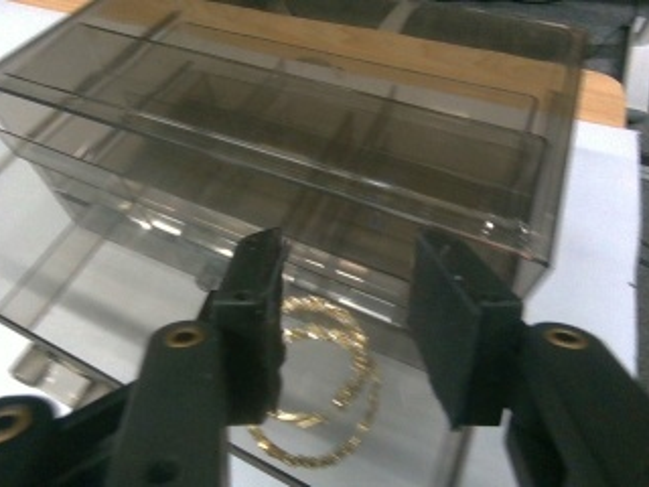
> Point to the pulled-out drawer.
(5, 238)
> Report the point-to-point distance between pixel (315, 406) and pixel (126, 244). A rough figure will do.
around 147 mm
